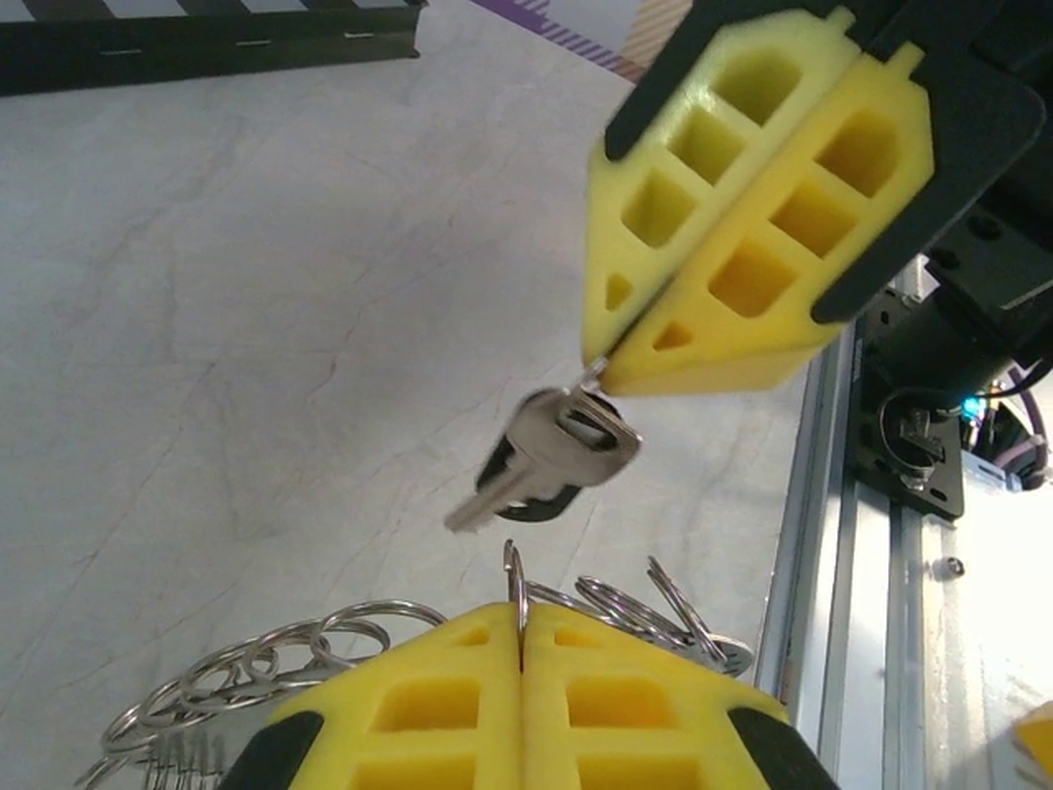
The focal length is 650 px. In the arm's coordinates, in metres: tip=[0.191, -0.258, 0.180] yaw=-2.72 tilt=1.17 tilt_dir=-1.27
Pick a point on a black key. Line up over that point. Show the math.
Black key: pixel (547, 506)
Spot straight below the gripper: below the image
Gap right in the image: about 0.011 m
Gap up in the image: about 0.035 m
Image right, in the arm's axes = (cos(yaw), sin(yaw)) = (cos(-2.72), sin(-2.72)) = (-0.912, -0.409)
Image up, in the arm's axes = (-sin(yaw), cos(yaw)) = (0.409, -0.912)
Move = gap right * image right + gap up * image up = 0.011 * (-0.912, -0.409) + 0.035 * (0.409, -0.912) = (0.004, -0.036) m
Target = tip + move = (0.191, -0.258) + (0.004, -0.036) = (0.195, -0.294) m
Length of the move = sqrt(0.004^2 + (-0.036)^2) = 0.036 m
Lined up before the move (within 0.02 m)? 0.036 >= 0.02, so no
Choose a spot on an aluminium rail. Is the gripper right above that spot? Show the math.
Aluminium rail: pixel (831, 543)
Spot straight below the gripper: below the image
Gap right in the image: about 0.214 m
Gap up in the image: about 0.123 m
Image right, in the arm's axes = (cos(yaw), sin(yaw)) = (cos(-2.72), sin(-2.72)) = (-0.912, -0.409)
Image up, in the arm's axes = (-sin(yaw), cos(yaw)) = (0.409, -0.912)
Move = gap right * image right + gap up * image up = 0.214 * (-0.912, -0.409) + 0.123 * (0.409, -0.912) = (-0.145, -0.200) m
Target = tip + move = (0.191, -0.258) + (-0.145, -0.200) = (0.046, -0.458) m
Length of the move = sqrt((-0.145)^2 + (-0.200)^2) = 0.247 m
Lined up (within 0.02 m)? 0.247 >= 0.02, so no
